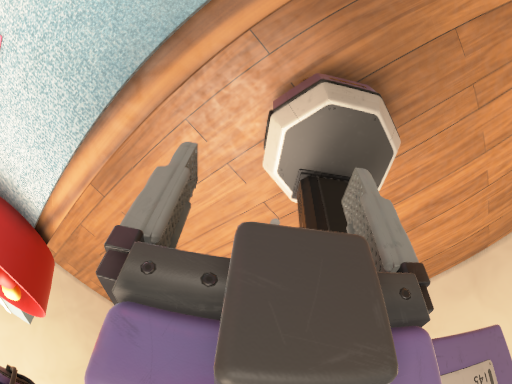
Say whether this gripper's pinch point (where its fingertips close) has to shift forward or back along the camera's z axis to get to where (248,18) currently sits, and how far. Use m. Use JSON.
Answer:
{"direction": "forward", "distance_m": 0.068}

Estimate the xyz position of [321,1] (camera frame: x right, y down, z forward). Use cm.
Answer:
(23.4, -67.9, 73.1)

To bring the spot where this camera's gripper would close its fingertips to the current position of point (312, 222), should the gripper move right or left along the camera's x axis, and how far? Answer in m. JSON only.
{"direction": "right", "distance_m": 0.145}

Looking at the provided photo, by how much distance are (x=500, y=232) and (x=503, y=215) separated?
0.213 meters

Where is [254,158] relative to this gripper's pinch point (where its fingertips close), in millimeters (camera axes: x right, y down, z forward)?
(-18, -139, 999)

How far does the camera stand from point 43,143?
31.0 cm

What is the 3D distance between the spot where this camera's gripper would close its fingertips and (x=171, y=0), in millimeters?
210

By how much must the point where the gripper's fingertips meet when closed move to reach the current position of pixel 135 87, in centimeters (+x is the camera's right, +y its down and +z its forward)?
(-15.8, -11.6, 11.7)

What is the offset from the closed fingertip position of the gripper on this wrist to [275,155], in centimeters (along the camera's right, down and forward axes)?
(5.4, -11.2, 71.0)

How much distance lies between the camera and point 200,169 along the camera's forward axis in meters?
1.210

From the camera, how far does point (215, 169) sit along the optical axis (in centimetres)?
120.5

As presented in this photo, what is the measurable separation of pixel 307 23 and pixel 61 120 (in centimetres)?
85.1

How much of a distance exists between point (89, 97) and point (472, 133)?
148.2cm

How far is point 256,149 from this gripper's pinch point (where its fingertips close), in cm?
98.6

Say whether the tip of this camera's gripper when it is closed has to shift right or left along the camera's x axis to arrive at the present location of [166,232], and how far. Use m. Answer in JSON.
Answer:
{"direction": "left", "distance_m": 0.050}

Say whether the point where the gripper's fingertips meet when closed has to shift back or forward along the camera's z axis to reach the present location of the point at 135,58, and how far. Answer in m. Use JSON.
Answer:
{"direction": "forward", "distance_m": 0.082}

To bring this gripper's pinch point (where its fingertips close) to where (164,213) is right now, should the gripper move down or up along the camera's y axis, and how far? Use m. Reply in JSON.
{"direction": "down", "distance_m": 0.020}

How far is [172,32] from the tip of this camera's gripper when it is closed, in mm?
196

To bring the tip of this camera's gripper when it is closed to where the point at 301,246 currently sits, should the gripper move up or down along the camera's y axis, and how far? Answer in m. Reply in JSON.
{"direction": "down", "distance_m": 0.023}

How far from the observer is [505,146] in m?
0.963
